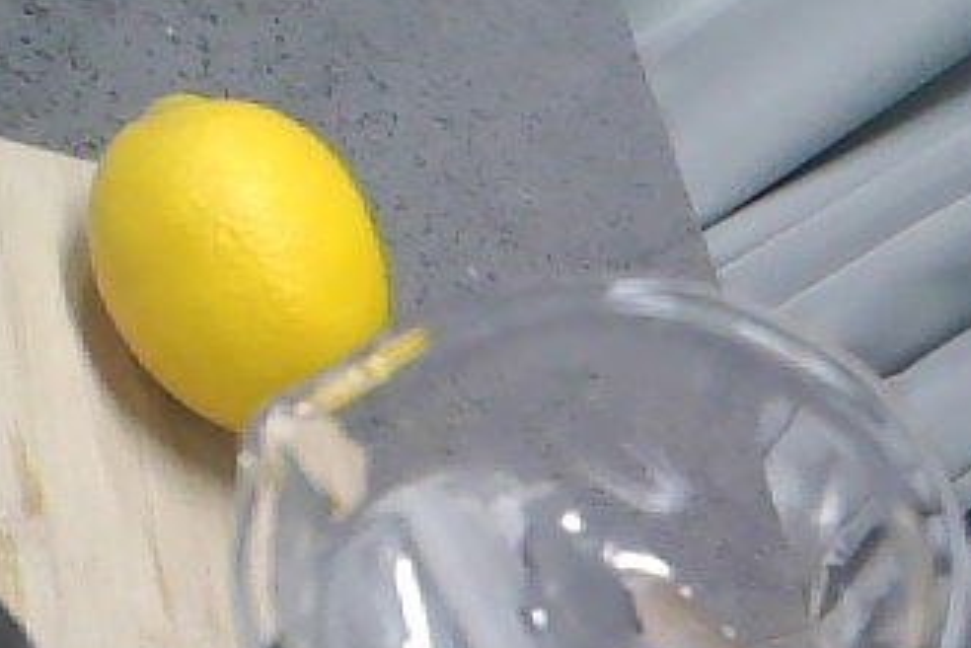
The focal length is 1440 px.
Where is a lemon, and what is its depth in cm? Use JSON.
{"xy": [238, 261], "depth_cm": 31.6}
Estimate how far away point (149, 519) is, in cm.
33.4
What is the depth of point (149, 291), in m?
0.319
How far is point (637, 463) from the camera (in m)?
0.124
